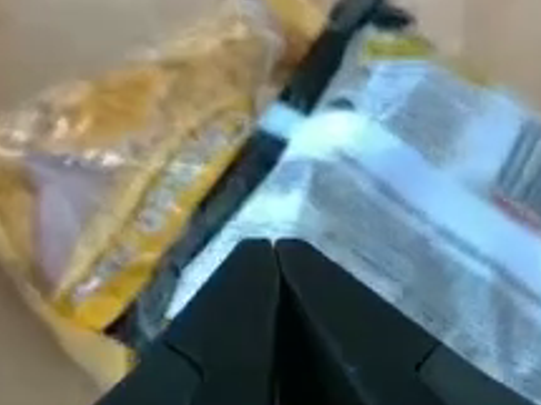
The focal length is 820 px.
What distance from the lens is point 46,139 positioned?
216mm

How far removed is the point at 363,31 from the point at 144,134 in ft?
0.216

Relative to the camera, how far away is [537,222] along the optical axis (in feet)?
0.647

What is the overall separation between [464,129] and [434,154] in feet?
0.036

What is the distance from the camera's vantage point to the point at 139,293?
19.5 cm

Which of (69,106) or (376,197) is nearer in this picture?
(376,197)

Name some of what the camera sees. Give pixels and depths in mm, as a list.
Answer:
- silver packet (501, 257): 192 mm

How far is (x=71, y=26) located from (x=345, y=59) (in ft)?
0.417

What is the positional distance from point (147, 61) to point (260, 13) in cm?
4.2

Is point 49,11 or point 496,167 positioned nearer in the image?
point 496,167

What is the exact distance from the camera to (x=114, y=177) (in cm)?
21.3

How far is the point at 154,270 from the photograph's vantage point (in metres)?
0.195

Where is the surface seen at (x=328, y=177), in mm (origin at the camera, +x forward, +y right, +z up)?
(189, 13, 6)

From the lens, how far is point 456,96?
0.204 meters

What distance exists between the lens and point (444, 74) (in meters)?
0.205

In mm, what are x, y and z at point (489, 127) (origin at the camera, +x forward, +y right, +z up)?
(203, 53, 19)

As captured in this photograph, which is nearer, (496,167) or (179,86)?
(496,167)

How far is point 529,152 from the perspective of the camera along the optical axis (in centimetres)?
20.4
